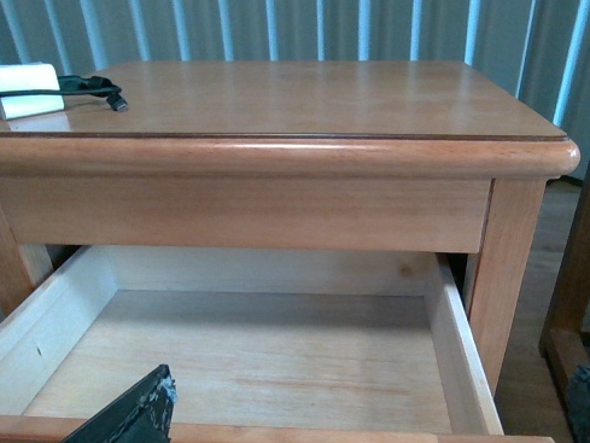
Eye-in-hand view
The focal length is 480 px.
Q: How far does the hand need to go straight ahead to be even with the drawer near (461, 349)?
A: About 182 millimeters.
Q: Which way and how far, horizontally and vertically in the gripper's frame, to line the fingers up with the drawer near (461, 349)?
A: Right 86 millimeters, down 143 millimeters.
